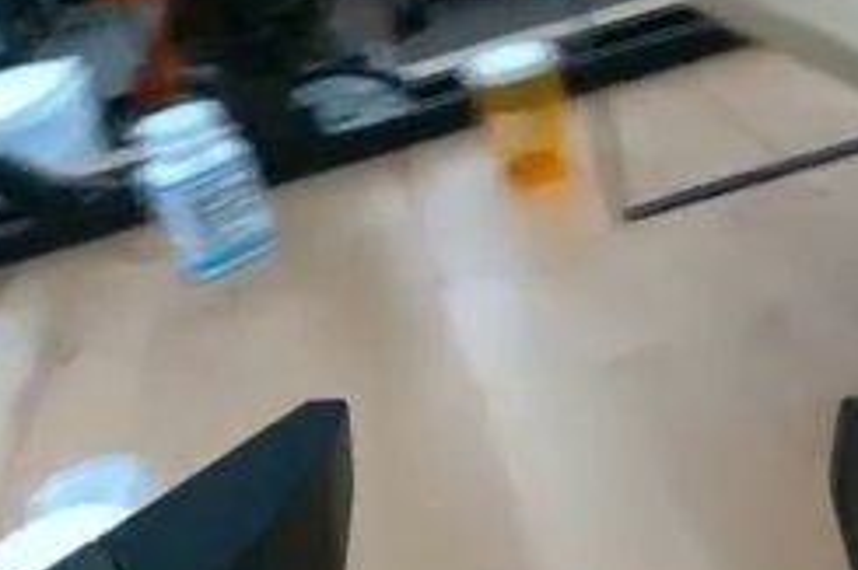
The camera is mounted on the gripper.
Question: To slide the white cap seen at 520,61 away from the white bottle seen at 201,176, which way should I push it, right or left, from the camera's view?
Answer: right

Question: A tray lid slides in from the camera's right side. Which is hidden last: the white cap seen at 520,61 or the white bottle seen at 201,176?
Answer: the white bottle

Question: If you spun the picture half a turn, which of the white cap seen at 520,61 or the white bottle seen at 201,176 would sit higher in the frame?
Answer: the white bottle

